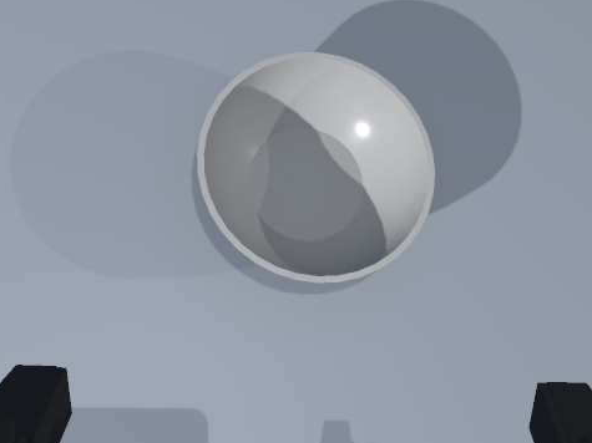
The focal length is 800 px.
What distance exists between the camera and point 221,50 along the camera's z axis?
40.5cm

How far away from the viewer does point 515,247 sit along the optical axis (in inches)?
16.03

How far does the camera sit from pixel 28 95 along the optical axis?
1.253 ft

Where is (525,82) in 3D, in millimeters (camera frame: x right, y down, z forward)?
(126, -76, 432)

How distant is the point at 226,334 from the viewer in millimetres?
371

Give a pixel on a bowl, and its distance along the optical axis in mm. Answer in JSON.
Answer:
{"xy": [315, 167], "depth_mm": 394}

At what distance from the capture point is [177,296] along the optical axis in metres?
0.372

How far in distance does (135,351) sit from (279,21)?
18.3 cm

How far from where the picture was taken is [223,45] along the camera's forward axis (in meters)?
0.406

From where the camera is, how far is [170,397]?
360 millimetres

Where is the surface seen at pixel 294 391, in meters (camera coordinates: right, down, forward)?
(-0.001, 0.078, 0.370)

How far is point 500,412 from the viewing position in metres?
0.385
